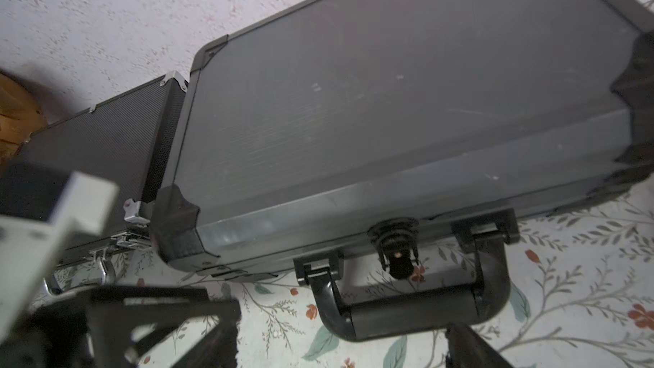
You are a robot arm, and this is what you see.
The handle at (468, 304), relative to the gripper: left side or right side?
Easy: right.
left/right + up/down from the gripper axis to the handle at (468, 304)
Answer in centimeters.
It's 8.6 centimeters right and 4.6 centimeters down.
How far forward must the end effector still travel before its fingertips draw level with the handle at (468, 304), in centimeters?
The handle at (468, 304) is 5.6 centimeters ahead.
